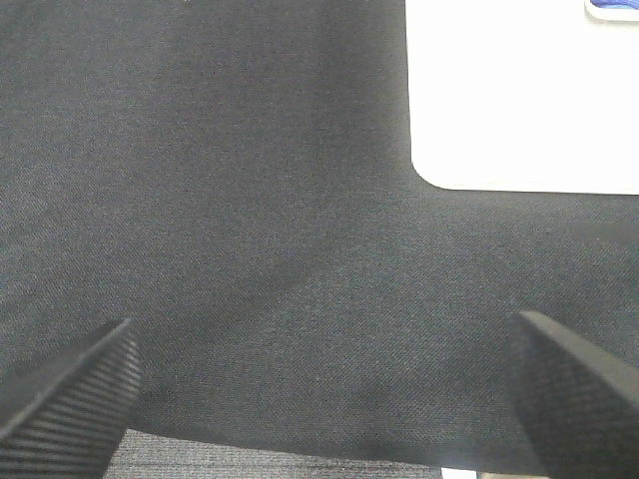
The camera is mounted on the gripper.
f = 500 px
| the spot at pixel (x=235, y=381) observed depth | 33 cm. |
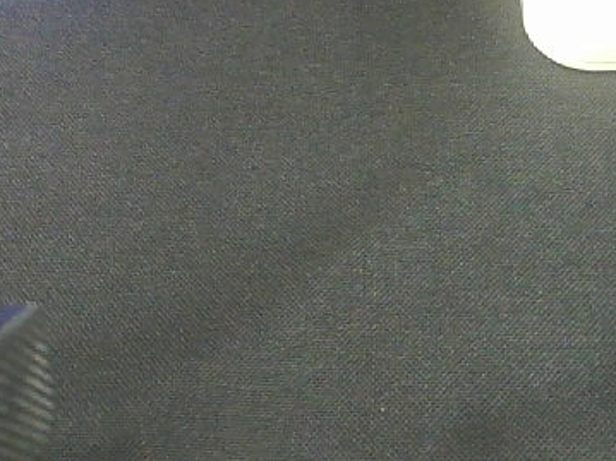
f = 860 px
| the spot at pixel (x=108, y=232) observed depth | 39 cm. |
